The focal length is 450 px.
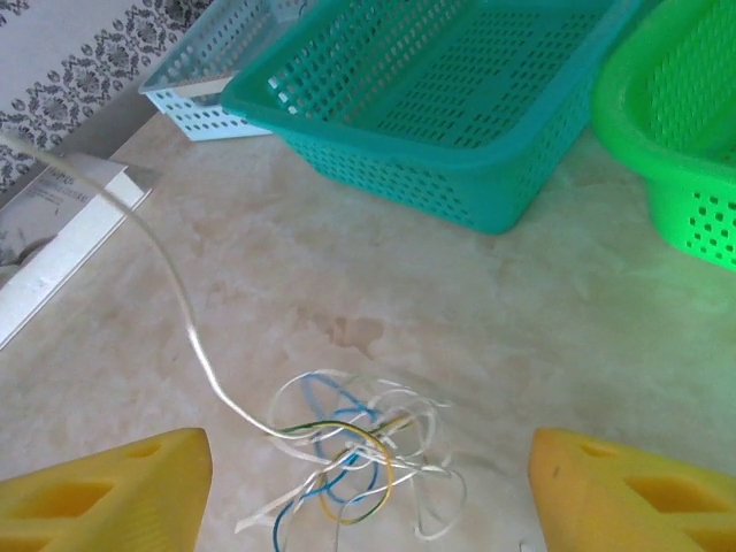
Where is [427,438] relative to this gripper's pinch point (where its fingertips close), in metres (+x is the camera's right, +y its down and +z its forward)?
(0.032, 0.052, 0.158)

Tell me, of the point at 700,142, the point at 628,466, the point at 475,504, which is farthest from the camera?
the point at 700,142

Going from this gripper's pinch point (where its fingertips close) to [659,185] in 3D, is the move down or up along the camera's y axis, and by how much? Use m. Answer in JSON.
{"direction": "up", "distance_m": 0.082}

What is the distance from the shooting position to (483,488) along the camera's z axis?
0.227 meters

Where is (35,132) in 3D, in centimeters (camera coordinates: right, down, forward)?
(-45.2, -20.1, 60.8)

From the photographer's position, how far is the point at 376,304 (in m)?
0.317

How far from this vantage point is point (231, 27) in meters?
0.599

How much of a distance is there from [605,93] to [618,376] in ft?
0.468

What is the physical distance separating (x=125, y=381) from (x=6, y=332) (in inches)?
7.57

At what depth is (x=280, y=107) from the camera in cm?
38.1

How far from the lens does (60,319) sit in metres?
0.444

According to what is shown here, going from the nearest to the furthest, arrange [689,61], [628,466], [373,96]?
[628,466]
[689,61]
[373,96]

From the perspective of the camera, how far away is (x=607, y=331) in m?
0.250

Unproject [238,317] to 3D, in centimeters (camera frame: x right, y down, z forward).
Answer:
(-10.2, 2.9, 35.8)

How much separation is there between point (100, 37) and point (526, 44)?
58.1 centimetres

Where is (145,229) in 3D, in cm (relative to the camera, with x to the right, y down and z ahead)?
(-23.3, -5.4, 47.1)

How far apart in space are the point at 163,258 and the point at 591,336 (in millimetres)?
366

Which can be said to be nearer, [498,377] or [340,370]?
[498,377]

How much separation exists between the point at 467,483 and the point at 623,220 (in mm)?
189

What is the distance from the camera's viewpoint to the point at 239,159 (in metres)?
0.495

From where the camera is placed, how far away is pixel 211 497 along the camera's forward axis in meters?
0.277

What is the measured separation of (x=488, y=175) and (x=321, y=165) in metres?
0.175

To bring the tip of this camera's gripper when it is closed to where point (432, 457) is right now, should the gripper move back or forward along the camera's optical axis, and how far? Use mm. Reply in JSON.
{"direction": "forward", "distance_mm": 151}

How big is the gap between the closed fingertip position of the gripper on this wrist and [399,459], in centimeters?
16.9

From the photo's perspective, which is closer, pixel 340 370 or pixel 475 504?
pixel 475 504

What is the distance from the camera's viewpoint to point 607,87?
0.218 meters

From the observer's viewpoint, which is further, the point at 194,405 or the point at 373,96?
the point at 373,96
